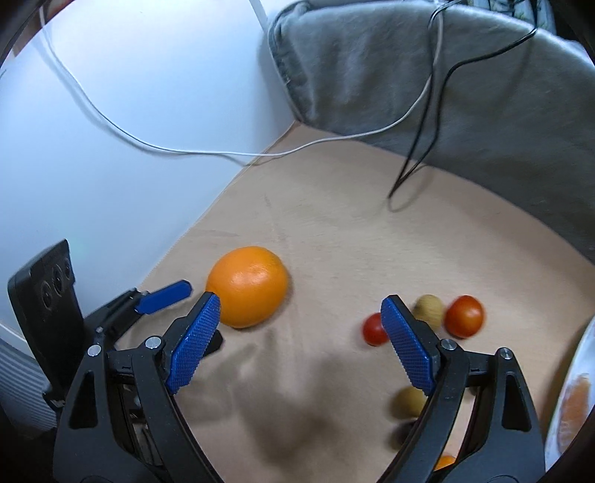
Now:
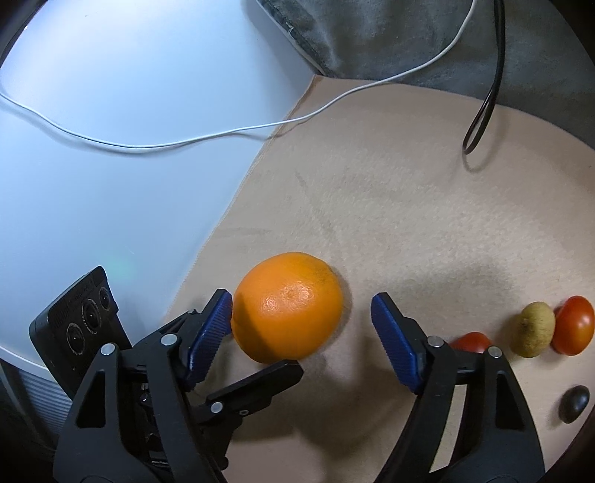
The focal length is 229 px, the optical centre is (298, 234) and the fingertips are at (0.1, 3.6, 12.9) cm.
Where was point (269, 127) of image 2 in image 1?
[250, 156]
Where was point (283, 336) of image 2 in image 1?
[243, 303]
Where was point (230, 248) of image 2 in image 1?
[203, 244]
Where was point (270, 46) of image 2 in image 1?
[268, 90]
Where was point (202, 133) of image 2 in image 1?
[199, 147]
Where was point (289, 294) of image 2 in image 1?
[254, 271]
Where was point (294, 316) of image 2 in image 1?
[254, 289]
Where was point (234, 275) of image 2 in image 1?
[204, 265]
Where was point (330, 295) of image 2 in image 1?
[280, 280]
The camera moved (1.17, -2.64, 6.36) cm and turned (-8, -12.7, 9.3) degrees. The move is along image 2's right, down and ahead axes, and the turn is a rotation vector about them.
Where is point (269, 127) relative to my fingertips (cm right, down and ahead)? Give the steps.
In image 1: (250, 156)
Lens distortion: too large to triangulate
Estimated depth ~ 25.8 cm
Right of the camera ~ -3.6 cm
Down from the camera ~ -13.1 cm
Offset = (right, down, depth) - fingertips = (-3.6, -13.1, 25.8) - (0.1, 3.6, 12.9) = (-3.7, -16.7, 12.9) cm
Is that point where the fingertips would close? no
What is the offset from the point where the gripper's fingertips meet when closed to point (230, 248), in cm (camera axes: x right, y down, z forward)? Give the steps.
In image 1: (203, 244)
Lens distortion: too large to triangulate
Estimated depth ~ 23.2 cm
Right of the camera ~ -7.1 cm
Down from the camera ~ 1.4 cm
Offset = (right, down, depth) - fingertips = (-7.1, 1.4, 23.2) - (0.1, 3.6, 12.9) = (-7.2, -2.2, 10.3) cm
Is that point where the fingertips would close? no
